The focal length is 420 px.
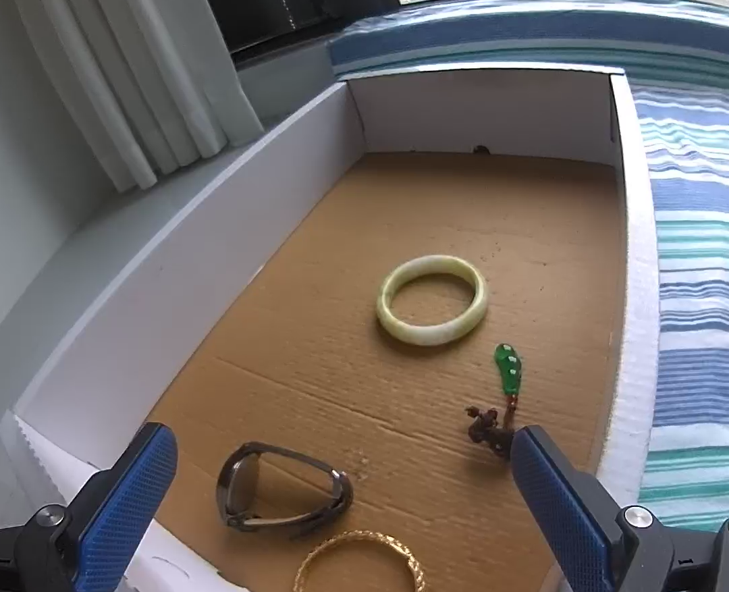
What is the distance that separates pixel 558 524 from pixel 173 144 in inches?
30.11

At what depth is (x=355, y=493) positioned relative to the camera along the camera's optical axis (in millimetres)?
208

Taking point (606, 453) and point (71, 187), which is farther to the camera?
point (71, 187)

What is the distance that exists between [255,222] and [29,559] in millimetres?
335

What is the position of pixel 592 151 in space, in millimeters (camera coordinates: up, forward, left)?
(144, 351, -228)

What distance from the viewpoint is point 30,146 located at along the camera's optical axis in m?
0.574

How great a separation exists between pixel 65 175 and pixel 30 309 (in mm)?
305

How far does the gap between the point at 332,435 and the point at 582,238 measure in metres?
0.236

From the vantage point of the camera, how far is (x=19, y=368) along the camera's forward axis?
0.421 m

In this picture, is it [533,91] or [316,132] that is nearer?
[533,91]

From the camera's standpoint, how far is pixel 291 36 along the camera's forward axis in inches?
28.16

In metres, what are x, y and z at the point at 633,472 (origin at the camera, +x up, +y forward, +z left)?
(-0.049, 0.093, -0.078)

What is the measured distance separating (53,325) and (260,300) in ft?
1.213

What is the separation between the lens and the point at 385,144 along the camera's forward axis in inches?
18.60

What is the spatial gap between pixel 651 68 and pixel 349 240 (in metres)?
0.563

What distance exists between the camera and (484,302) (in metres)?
0.265

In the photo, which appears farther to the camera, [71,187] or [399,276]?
[71,187]

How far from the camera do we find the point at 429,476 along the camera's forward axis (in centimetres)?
20.4

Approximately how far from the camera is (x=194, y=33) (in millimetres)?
539

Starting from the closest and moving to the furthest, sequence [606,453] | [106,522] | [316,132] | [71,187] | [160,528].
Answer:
[106,522] < [606,453] < [160,528] < [316,132] < [71,187]

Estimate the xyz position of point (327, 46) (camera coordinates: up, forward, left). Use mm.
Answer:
(421, 609, 56)

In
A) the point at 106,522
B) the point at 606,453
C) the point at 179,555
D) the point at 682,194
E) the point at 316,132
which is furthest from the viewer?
the point at 316,132

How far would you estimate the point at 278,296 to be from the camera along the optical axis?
0.341 m
